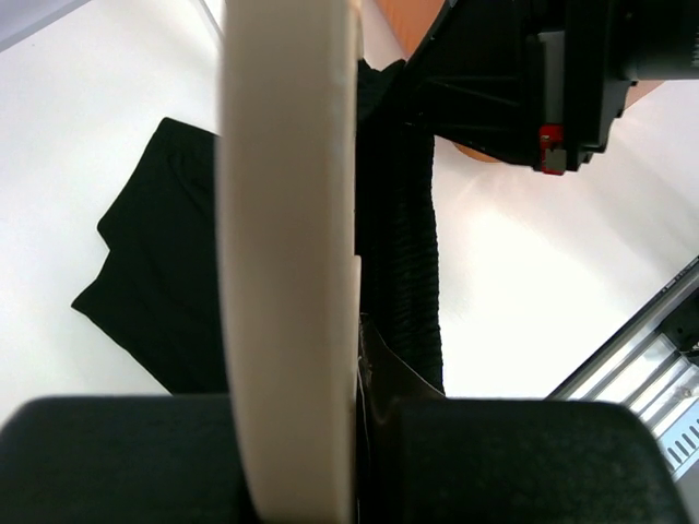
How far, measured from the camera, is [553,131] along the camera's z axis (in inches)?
5.40

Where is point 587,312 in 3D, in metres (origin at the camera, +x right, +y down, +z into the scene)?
(0.259, 0.051, 0.464)

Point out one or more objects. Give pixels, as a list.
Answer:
- tan wooden hanger (285,195)

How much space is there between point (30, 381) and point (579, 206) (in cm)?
62.3

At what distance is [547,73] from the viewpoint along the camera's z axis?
127 millimetres

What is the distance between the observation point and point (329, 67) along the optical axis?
45 millimetres

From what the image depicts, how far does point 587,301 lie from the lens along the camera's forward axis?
467 millimetres

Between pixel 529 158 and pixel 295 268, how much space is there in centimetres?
13.6

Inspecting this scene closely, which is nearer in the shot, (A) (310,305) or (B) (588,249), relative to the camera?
(A) (310,305)

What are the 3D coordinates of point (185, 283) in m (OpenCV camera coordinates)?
(-0.177, 0.018, 0.452)

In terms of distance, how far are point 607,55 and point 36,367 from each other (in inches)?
20.80

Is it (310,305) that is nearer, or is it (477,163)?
(310,305)

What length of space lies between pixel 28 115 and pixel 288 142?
0.598 meters

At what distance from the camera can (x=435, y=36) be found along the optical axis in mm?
153

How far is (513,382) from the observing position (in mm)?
446

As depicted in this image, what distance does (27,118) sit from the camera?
0.487 m

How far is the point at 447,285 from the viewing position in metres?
0.464

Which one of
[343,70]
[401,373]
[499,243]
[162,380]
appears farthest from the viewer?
[499,243]
